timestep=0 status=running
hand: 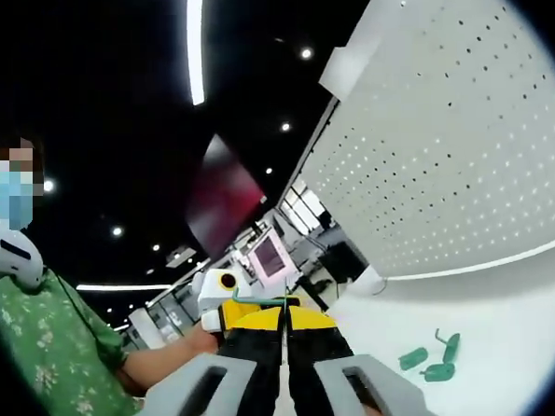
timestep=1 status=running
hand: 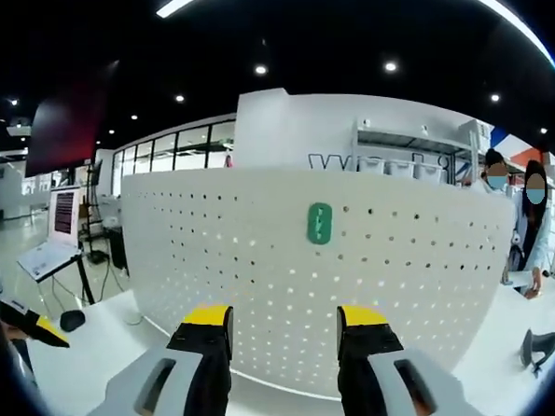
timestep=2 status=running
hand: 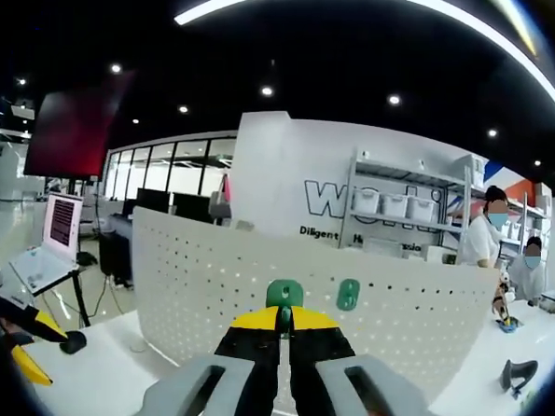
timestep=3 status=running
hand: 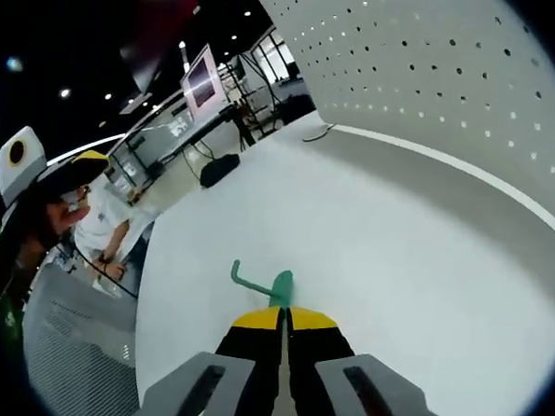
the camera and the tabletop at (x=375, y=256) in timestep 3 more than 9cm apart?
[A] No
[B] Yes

B

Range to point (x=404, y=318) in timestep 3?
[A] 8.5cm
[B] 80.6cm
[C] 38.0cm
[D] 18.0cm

A

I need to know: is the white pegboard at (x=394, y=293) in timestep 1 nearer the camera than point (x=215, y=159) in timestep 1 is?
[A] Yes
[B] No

A

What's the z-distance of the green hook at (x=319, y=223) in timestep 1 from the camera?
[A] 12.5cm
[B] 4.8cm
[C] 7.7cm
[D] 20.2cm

D

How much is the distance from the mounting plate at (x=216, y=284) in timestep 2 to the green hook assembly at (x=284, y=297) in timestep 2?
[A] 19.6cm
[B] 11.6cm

A

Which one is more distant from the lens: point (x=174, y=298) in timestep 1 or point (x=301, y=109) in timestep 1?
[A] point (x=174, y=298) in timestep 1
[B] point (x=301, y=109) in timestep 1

B

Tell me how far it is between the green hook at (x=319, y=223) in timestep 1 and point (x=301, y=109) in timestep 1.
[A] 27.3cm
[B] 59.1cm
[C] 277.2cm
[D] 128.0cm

C

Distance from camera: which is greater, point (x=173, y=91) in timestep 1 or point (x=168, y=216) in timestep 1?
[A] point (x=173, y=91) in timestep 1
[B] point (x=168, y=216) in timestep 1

A

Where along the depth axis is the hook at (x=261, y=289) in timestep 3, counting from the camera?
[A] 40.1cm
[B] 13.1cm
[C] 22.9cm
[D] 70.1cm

B

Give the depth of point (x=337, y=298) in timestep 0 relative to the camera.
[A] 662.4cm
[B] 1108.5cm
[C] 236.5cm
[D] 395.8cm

C

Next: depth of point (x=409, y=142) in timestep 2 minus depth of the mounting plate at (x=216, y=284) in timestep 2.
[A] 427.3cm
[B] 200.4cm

B

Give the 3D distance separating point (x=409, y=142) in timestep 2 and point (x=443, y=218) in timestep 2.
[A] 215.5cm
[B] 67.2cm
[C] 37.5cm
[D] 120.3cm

D

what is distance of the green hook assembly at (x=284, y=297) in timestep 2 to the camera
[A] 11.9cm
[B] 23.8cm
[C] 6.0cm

A

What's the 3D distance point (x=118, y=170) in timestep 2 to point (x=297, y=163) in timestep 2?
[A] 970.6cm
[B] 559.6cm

B

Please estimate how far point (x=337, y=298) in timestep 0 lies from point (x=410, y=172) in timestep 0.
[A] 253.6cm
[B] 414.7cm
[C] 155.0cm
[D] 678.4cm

A

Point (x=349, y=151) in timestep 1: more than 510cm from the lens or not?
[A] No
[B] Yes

A

